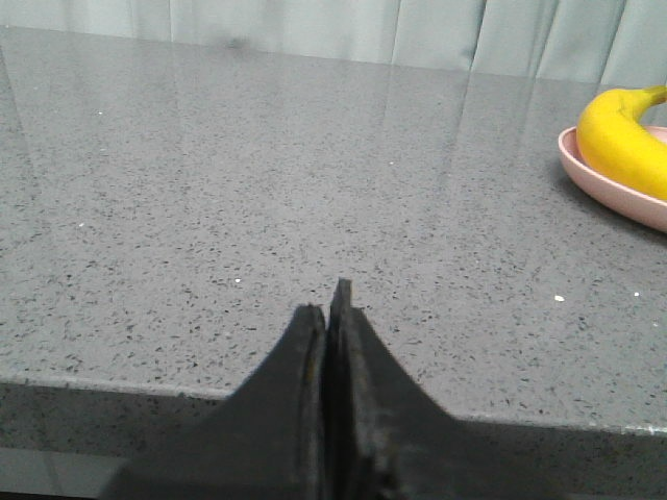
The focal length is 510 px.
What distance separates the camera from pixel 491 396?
0.20 metres

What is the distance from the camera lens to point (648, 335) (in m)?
0.24

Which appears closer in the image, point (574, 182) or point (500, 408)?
point (500, 408)

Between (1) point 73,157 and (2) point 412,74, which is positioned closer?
(1) point 73,157

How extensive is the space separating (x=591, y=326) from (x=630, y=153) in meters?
0.17

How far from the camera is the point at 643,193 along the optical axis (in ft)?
1.10

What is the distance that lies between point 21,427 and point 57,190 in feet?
0.55

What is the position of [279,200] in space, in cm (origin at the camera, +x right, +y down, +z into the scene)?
(-3.5, -1.7, 32.8)

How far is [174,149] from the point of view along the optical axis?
15.33 inches

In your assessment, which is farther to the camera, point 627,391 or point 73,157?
point 73,157

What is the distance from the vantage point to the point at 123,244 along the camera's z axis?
0.27 metres

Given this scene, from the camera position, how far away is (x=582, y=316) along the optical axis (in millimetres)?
247

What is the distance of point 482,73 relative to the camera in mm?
745

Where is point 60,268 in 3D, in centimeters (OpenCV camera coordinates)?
(-13.0, 2.0, 24.5)

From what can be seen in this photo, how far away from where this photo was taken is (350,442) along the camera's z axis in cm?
7.4

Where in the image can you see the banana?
[621,140]

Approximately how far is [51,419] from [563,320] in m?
0.22

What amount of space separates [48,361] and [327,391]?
13.5 cm
